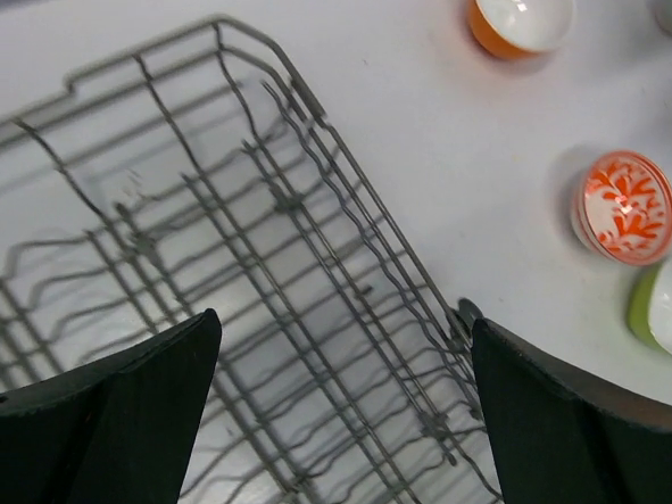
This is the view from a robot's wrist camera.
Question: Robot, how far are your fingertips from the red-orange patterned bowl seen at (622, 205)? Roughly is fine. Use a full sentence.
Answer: The straight-line distance between the gripper tips and the red-orange patterned bowl is 44 centimeters.

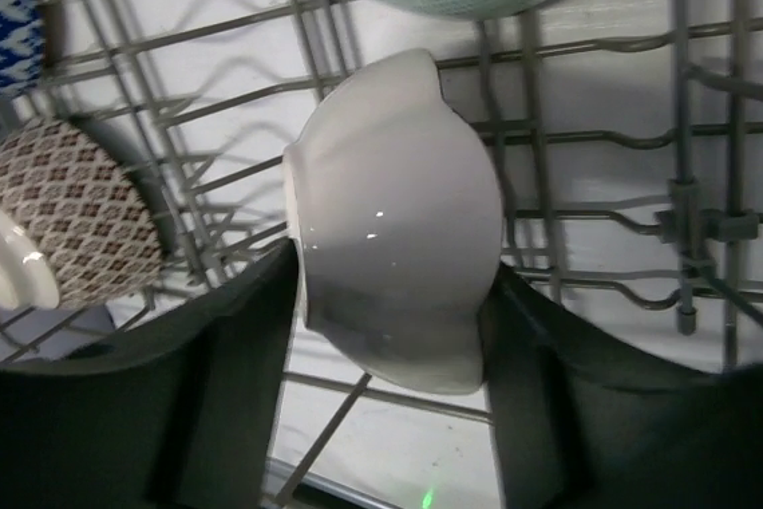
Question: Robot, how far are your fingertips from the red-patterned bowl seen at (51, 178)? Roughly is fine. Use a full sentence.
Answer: The straight-line distance between the gripper tips and the red-patterned bowl seen at (51, 178) is 21 centimeters.

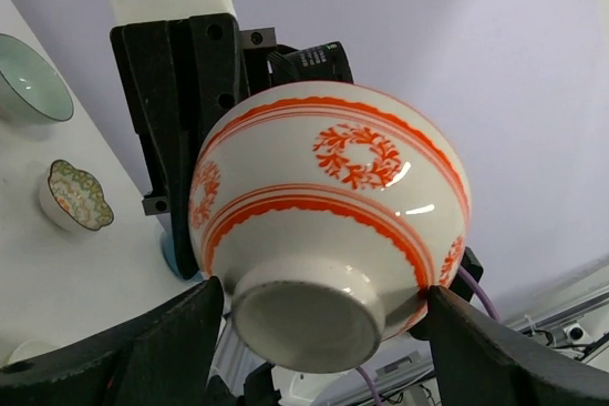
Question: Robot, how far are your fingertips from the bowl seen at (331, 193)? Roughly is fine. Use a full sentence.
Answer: The straight-line distance between the gripper tips and the bowl seen at (331, 193) is 4 centimeters.

